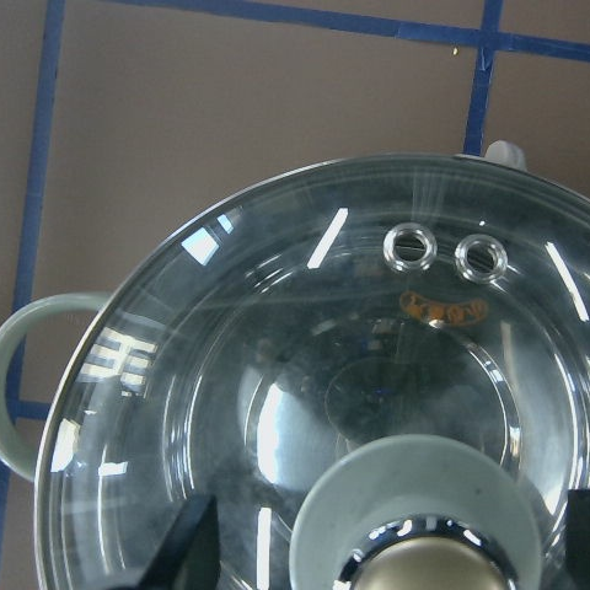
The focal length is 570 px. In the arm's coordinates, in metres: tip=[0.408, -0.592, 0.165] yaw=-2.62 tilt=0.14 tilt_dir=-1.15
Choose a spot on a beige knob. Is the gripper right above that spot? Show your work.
Beige knob: pixel (422, 562)
Spot straight below the gripper: (387, 504)
Gap right in the image ≈ 0.007 m
Gap up in the image ≈ -0.008 m
Image right, in the arm's axes = (cos(yaw), sin(yaw)) = (cos(-2.62), sin(-2.62)) = (-0.867, -0.498)
Image up, in the arm's axes = (-sin(yaw), cos(yaw)) = (0.498, -0.867)
Move = gap right × image right + gap up × image up = 0.007 × (-0.867, -0.498) + (-0.008) × (0.498, -0.867) = (-0.010, 0.003) m
New position = tip + move = (0.408, -0.592) + (-0.010, 0.003) = (0.398, -0.589) m
Length of the move = √((-0.010)² + 0.003²) = 0.010 m
Lined up (within 0.02 m)? 0.010 < 0.02, so yes
